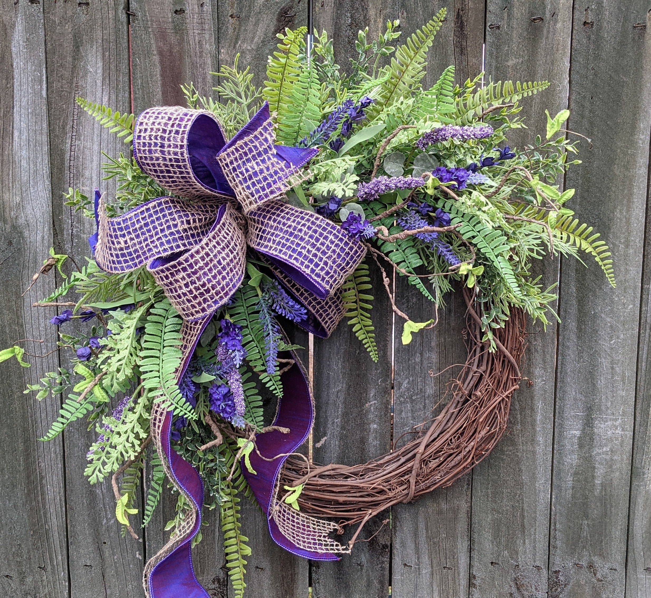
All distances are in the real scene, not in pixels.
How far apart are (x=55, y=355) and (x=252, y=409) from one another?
21.5 inches

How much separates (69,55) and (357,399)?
1.02m

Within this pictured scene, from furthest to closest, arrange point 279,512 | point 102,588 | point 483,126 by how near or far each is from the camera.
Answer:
point 102,588 → point 279,512 → point 483,126

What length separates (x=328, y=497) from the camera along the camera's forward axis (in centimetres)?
103

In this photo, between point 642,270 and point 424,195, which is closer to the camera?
point 424,195

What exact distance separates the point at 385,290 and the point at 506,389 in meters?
0.34

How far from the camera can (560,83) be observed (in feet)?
3.55

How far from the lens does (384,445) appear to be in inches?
45.4

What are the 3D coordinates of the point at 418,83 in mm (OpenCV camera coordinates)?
(178, -414, 936)

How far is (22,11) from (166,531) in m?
1.25

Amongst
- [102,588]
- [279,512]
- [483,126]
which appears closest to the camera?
[483,126]

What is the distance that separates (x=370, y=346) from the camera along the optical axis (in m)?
0.99

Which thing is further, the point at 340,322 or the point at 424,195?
the point at 340,322

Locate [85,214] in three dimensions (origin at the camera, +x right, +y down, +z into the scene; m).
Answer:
(-0.44, -0.16, 0.90)

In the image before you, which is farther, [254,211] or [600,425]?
[600,425]

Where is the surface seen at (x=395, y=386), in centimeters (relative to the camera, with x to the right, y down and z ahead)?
(16, 21, 114)

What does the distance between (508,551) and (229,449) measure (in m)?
0.73

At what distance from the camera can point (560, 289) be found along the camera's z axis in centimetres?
112

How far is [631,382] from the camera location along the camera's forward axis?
1144 millimetres

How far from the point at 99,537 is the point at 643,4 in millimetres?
1755

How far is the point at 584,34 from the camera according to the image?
1072 mm

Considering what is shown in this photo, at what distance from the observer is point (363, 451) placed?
1155mm

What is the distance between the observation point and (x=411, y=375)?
44.8 inches
